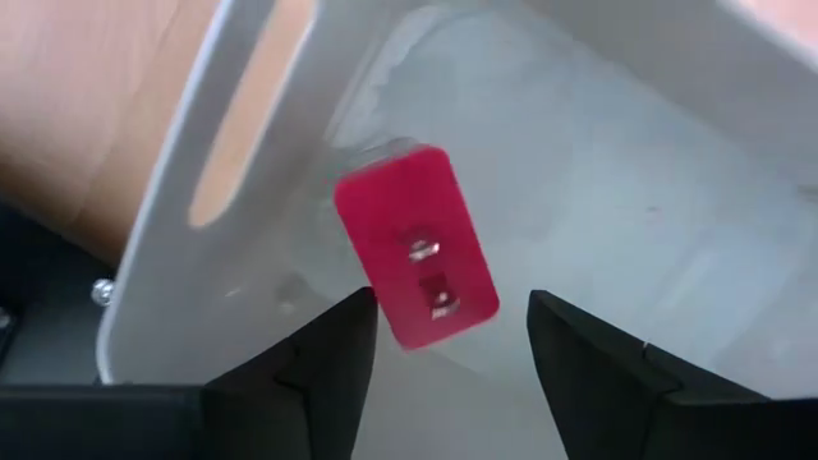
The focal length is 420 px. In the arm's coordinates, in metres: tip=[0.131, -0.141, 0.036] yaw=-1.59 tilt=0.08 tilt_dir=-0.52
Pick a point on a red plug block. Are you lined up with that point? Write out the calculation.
Red plug block: pixel (416, 245)
Going straight down, the gripper lands at: (451, 306)
Error right in the picture ~ -0.009 m
Error up in the picture ~ 0.018 m
Picture right, in the arm's axes = (cos(yaw), sin(yaw)) = (cos(-1.59), sin(-1.59)) = (-0.019, -1.000)
Picture up, in the arm's axes = (-sin(yaw), cos(yaw)) = (1.000, -0.019)
Move = error right * picture right + error up * picture up = -0.009 * (-0.019, -1.000) + 0.018 * (1.000, -0.019) = (0.018, 0.009) m
Target = tip + move = (0.131, -0.141) + (0.018, 0.009) = (0.149, -0.132) m
Distance to move = sqrt(0.018**2 + 0.009**2) = 0.02012 m
Lined up (within 0.02 m)? 0.02012 >= 0.02, so no
